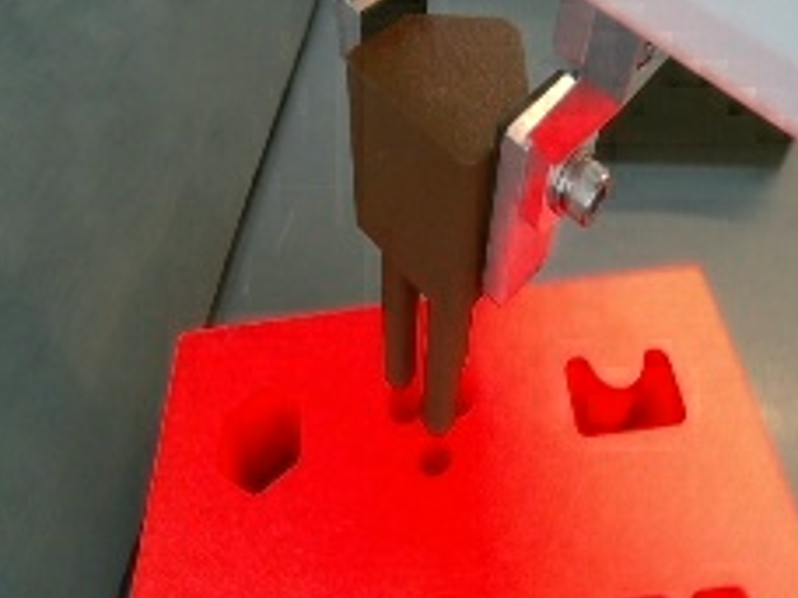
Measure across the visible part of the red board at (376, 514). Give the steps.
Real span ≈ 22.9 cm
Edges: (148, 514), (796, 514)
Span in the image = 796 - 148 = 648 px
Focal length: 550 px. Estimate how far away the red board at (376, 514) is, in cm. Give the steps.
Depth = focal length * real span / span in the image = 550 * 22.9 / 648 = 19.4 cm
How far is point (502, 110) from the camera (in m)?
0.12
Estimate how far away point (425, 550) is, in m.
0.19
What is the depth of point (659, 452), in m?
0.20
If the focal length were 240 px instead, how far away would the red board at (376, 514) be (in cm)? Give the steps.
Depth = focal length * real span / span in the image = 240 * 22.9 / 648 = 8.5 cm
